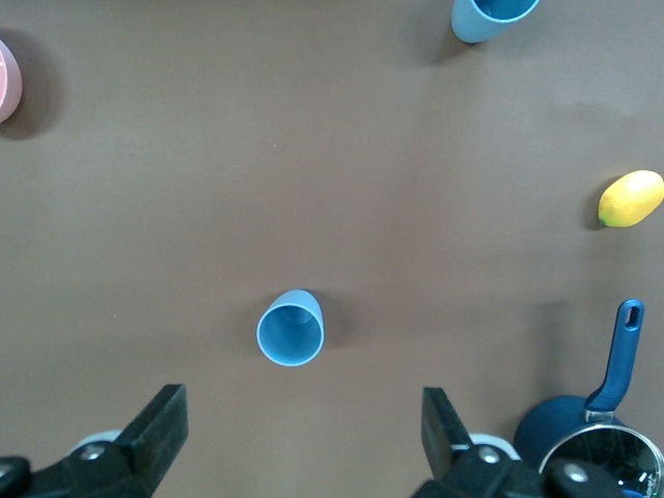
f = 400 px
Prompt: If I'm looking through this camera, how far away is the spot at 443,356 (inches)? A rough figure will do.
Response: 23

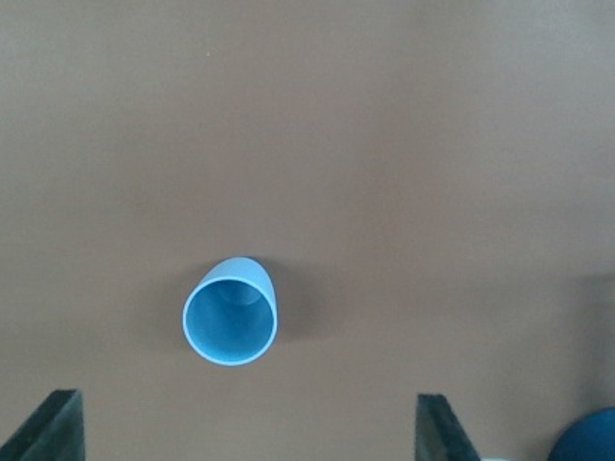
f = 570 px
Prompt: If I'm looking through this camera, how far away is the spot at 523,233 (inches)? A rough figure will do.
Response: 22

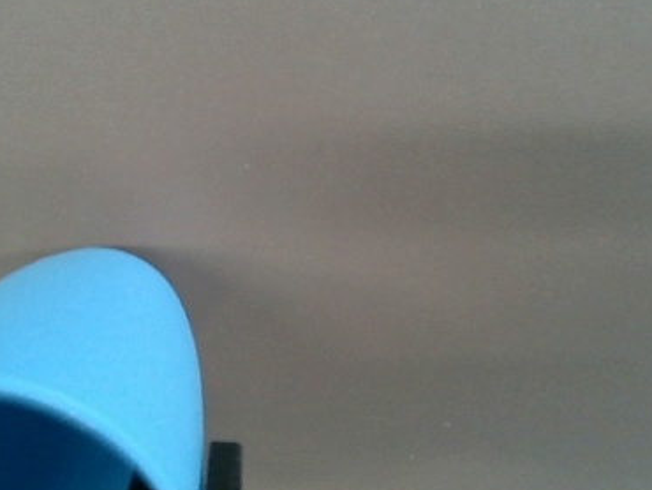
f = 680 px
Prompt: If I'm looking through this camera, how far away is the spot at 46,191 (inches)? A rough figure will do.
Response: 8

